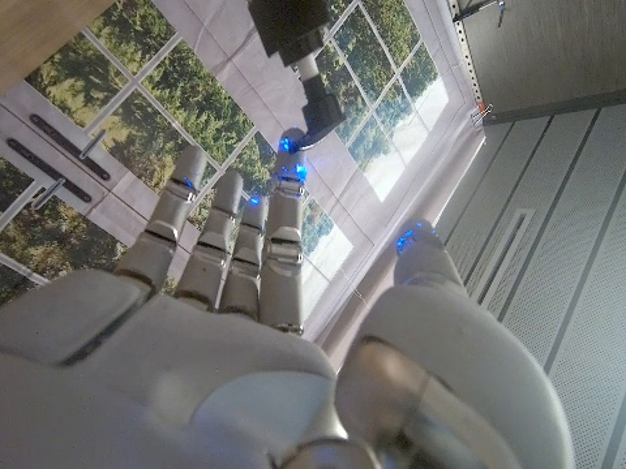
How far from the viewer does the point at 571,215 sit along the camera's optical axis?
140.7 centimetres

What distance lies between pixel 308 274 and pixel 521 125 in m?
1.888

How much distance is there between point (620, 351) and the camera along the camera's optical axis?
103.4 centimetres

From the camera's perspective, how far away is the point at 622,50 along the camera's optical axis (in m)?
1.484

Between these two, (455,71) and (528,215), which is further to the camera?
(528,215)

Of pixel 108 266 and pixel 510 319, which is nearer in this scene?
pixel 108 266

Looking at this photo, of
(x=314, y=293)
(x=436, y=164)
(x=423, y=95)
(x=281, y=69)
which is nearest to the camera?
(x=281, y=69)

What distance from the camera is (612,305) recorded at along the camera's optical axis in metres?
1.122

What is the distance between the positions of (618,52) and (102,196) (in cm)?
214.1

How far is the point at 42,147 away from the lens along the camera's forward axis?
0.405m

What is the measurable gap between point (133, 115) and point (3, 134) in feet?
0.569

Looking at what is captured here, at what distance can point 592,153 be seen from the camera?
153.1 cm

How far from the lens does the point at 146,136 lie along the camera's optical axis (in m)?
0.487

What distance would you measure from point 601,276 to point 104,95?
5.362 ft

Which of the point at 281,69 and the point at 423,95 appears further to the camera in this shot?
the point at 423,95

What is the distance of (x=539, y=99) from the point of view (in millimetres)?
1869

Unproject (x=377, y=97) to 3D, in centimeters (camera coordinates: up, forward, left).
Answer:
(32.3, 77.4, -15.9)

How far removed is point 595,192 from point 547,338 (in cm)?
68.3

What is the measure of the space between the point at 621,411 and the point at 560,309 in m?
0.341

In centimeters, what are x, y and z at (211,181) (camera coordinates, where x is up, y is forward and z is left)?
(9.6, 56.4, 20.2)

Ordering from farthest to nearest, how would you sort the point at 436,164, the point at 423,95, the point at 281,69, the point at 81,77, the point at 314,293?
the point at 436,164 > the point at 423,95 > the point at 314,293 > the point at 281,69 > the point at 81,77

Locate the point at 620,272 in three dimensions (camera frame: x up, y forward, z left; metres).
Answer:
(-0.133, 1.170, -1.109)

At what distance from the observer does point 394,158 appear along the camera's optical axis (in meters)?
0.837
